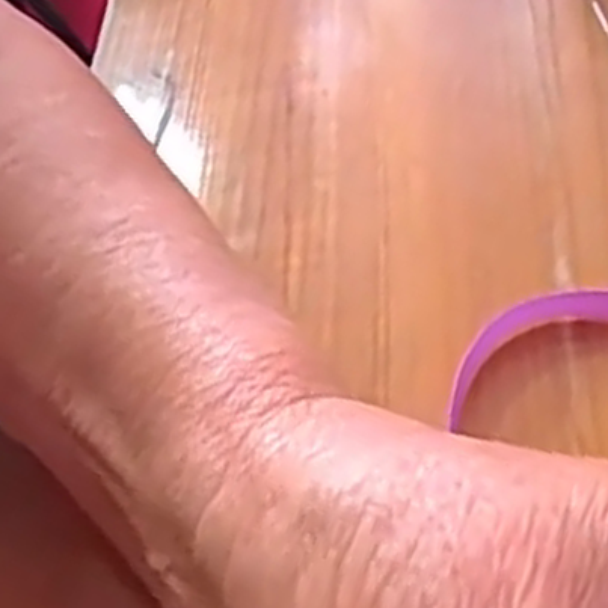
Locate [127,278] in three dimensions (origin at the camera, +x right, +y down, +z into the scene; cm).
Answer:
(-3.2, -0.5, 21.9)

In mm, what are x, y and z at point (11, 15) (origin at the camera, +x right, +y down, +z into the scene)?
(-74, -73, 297)

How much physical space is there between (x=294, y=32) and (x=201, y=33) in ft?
0.112

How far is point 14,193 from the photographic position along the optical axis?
0.251 meters

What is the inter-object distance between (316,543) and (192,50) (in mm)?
256

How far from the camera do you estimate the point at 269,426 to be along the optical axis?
17.5cm

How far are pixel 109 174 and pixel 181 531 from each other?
0.095 metres

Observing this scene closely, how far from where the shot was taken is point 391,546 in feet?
0.472

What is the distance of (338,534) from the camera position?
14.9 cm

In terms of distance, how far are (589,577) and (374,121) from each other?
0.218m

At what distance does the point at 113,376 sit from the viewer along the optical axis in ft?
0.687

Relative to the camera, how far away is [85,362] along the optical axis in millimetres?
220

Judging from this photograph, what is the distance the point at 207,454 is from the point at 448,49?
8.37 inches

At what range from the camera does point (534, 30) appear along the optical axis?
0.359m

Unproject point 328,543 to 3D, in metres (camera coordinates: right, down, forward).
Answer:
(0.003, 0.029, 0.150)

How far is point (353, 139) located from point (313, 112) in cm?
1.7

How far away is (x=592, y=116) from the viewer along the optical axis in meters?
0.328

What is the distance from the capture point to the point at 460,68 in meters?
0.349
